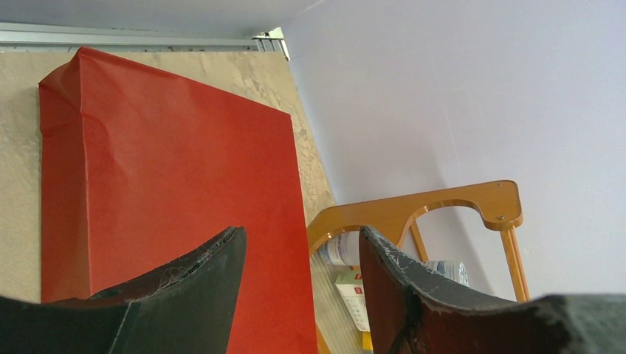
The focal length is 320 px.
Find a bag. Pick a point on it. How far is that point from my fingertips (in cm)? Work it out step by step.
Where the fingertips would meet: at (301, 231), depth ≈ 14.8 cm
Bag: at (170, 185), depth ≈ 25.3 cm
Ahead = object depth − fingertip depth = 25.3 − 14.8 = 10.5 cm
Right of the fingertips ≈ -11.0 cm
Down from the fingertips ≈ -2.0 cm
Total distance = √(ahead² + right² + down²) = √(10.5² + (-11.0)² + (-2.0)²) = 15.3 cm
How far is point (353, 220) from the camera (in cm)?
49.4
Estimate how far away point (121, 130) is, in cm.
22.9
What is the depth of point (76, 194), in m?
0.21
